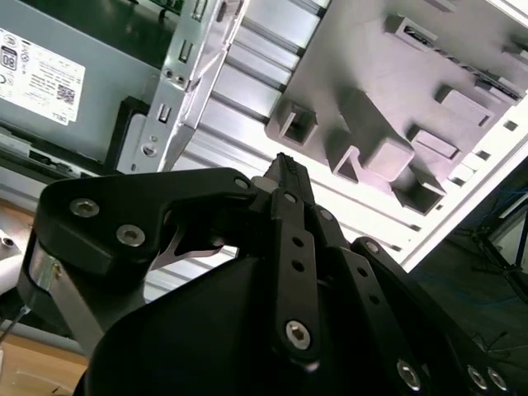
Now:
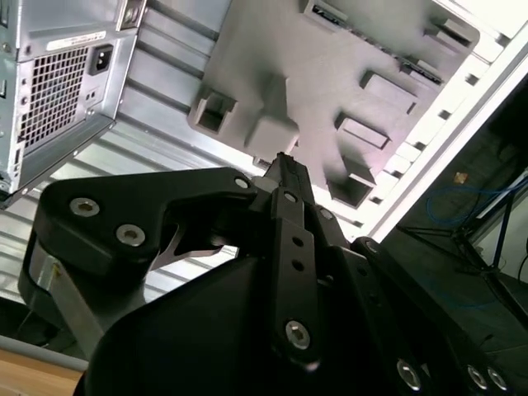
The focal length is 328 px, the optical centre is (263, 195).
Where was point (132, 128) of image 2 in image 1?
[210, 137]
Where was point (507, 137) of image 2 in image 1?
out of view
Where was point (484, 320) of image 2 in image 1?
[499, 317]
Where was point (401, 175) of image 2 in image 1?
[463, 182]
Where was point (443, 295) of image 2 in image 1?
[459, 293]
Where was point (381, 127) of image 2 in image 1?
[451, 138]
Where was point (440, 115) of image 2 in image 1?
[505, 125]
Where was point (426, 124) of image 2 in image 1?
[493, 136]
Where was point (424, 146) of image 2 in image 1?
[488, 155]
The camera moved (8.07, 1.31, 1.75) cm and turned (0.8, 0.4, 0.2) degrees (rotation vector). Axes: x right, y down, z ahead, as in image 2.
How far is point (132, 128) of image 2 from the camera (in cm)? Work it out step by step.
Match in image 1: (210, 137)
Lens distortion: small
Corrected for the turn = (210, 137) rotated by (-0.8, -0.4, -0.2) degrees = (208, 142)
Disparity in x = 208 − 132 = 76 px
Pixels from centre = 208 − 263 = -55 px
Depth = (focal length × move right − pixels from centre × move ahead) ÷ disparity = (328 × 8.07 − (-55) × 1.75) ÷ 76 = (2646.96 − (-96.25)) ÷ 76 = 2743.21 ÷ 76 = 36.1 cm
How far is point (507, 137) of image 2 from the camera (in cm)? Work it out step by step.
Match in image 1: out of view, so can't triangulate
Depth by eye ≈ 117.9 cm
